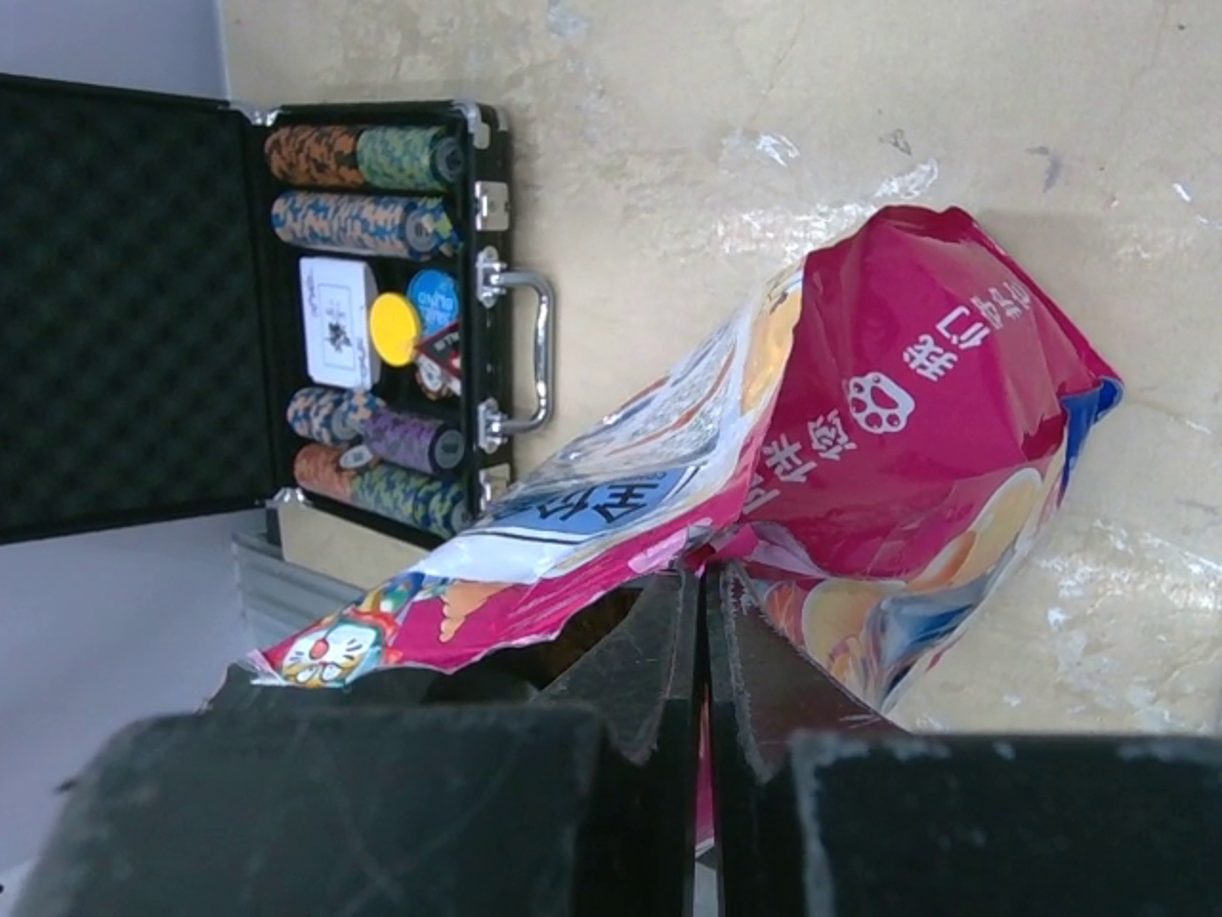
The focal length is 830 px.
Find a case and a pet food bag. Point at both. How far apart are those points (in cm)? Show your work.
Case: at (96, 276), depth ≈ 55.7 cm
Pet food bag: at (737, 453), depth ≈ 15.3 cm
Gap across the image ≈ 44.2 cm
Depth gap = 55.7 - 15.3 = 40.4 cm
Straight-line distance = sqrt(gap across the image^2 + depth gap^2) = sqrt(44.2^2 + 40.4^2) = 59.9 cm
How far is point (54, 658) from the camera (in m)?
0.68
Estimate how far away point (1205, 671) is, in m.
0.38
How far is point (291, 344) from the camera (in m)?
0.63
